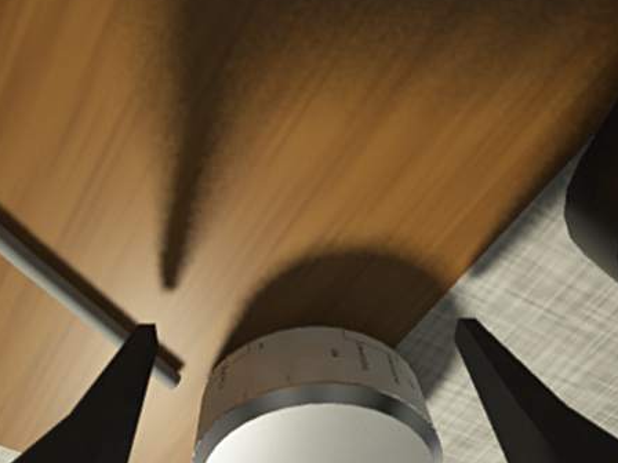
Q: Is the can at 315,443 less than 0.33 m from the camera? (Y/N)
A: Y
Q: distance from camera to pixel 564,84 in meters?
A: 0.139 m
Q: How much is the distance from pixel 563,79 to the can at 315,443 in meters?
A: 0.130 m
